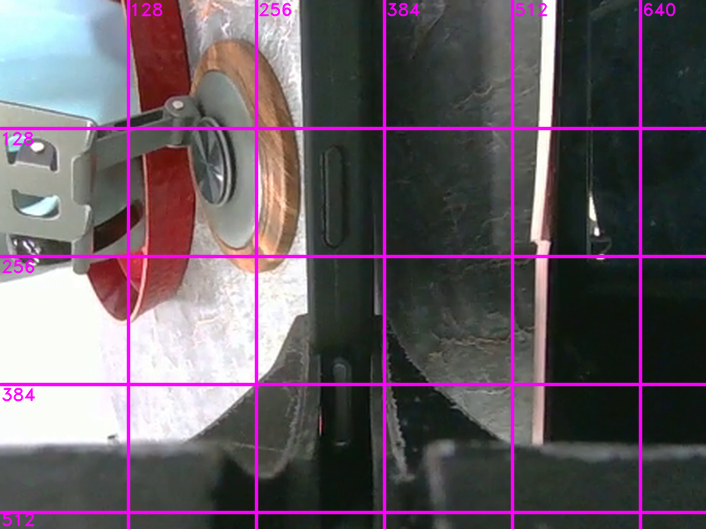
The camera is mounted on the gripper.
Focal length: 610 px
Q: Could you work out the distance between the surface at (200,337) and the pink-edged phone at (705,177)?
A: Approx. 0.297m.
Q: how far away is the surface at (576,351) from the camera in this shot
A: Approx. 0.114m.
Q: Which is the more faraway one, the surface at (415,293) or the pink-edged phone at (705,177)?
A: The surface at (415,293).
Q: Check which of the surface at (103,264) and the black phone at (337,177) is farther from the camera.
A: The surface at (103,264).
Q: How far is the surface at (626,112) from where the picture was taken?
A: Approx. 0.096m.
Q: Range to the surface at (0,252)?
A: Approx. 0.313m.
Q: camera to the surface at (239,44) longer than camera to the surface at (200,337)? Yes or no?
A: No.
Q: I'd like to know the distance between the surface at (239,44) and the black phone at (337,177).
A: Approx. 0.142m.
